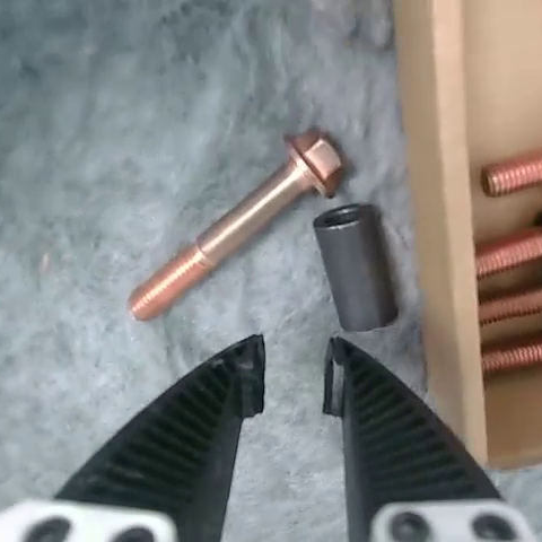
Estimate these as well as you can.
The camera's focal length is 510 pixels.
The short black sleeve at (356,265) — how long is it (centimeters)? 3.7 cm
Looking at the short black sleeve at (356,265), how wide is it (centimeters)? 1.8 cm
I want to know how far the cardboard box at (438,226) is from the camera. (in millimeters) 121 mm
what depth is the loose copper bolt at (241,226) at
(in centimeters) 13.9 cm
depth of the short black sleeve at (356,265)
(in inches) 5.5 in
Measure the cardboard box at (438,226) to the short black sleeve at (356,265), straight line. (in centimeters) 2.7 cm
